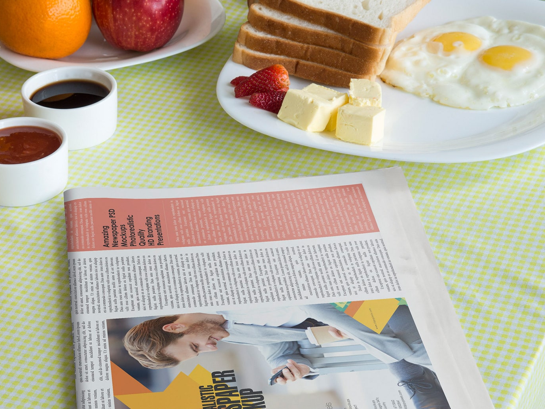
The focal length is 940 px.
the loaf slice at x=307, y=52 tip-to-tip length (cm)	12
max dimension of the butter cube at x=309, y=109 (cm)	5
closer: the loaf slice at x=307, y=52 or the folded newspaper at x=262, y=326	folded newspaper
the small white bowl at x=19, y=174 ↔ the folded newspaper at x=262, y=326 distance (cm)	21
